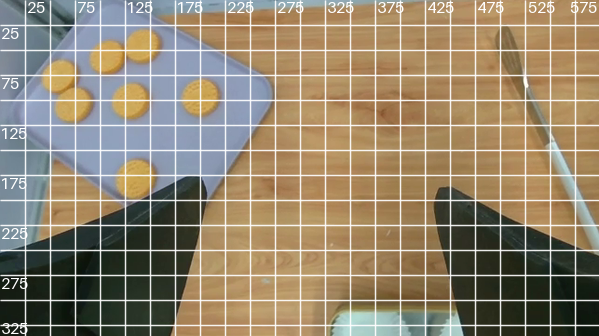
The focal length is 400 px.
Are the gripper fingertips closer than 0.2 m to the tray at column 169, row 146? nope
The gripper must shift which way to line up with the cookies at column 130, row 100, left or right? left
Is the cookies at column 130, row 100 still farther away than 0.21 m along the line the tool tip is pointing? yep
